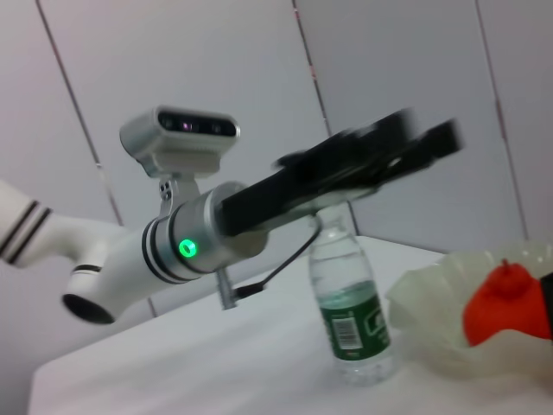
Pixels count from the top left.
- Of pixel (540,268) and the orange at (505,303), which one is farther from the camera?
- Pixel (540,268)
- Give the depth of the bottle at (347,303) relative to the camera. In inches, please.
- 19.0 inches
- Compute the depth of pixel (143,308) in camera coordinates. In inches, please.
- 35.0 inches
